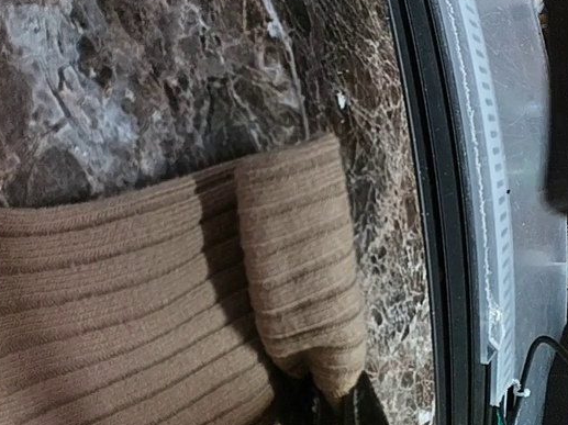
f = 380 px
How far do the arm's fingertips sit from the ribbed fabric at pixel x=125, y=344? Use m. 0.058
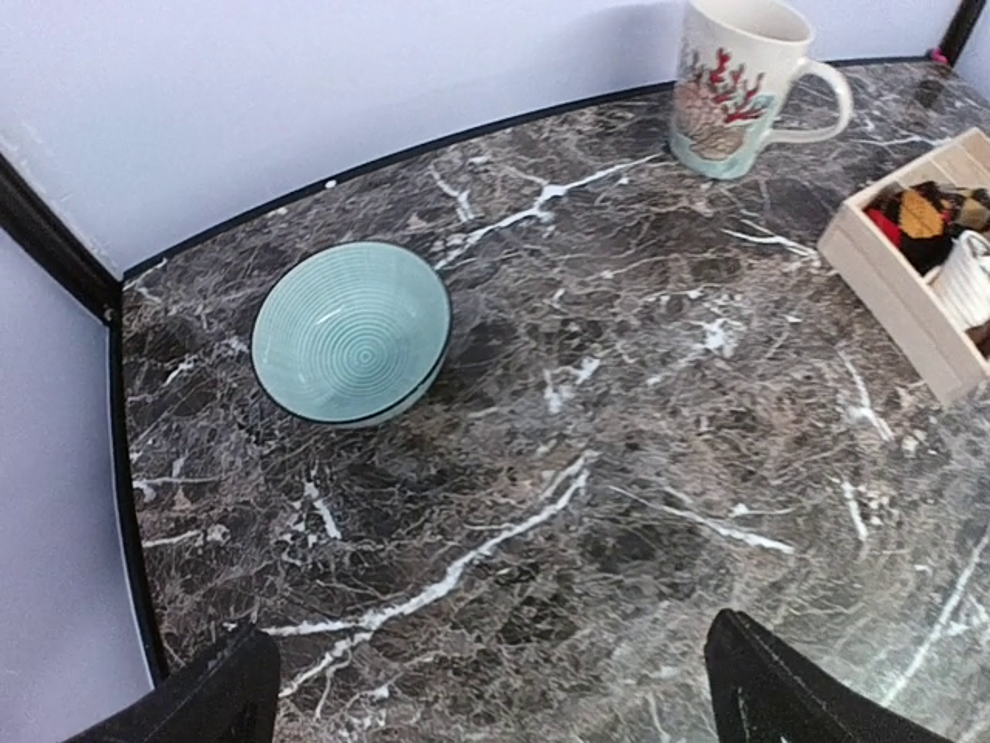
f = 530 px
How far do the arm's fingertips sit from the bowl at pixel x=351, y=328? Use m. 0.250
